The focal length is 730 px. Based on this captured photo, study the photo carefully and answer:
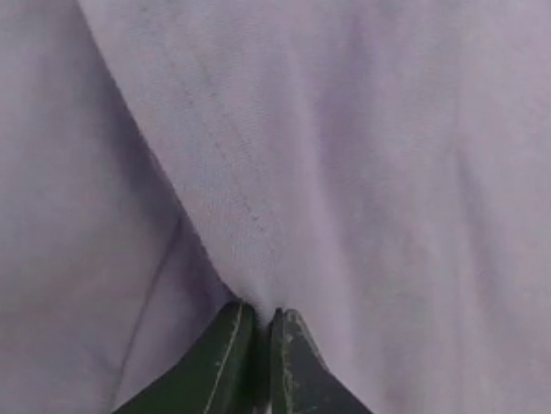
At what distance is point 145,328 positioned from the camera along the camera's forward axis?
183mm

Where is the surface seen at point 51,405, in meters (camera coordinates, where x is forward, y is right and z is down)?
(0.183, -0.055, 0.049)

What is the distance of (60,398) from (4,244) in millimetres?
42

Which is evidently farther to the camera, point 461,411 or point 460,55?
point 461,411

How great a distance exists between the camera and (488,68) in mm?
189

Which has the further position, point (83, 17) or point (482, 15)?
point (482, 15)

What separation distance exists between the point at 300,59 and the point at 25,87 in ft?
0.208

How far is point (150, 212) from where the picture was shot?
177mm

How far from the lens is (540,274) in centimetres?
20.6

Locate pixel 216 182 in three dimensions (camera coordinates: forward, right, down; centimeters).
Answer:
(16.9, -1.3, -0.6)

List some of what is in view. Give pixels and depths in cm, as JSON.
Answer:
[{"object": "folded sleeve hem", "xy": [175, 64], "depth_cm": 16.5}]

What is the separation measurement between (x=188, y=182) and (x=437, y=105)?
0.067 metres

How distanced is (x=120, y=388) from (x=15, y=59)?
83mm

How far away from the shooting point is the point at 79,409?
184 millimetres

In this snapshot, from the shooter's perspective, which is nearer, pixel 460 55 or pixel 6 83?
pixel 6 83

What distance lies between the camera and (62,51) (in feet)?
0.544

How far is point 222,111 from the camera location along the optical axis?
0.555ft

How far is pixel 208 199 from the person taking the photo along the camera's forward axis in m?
0.169
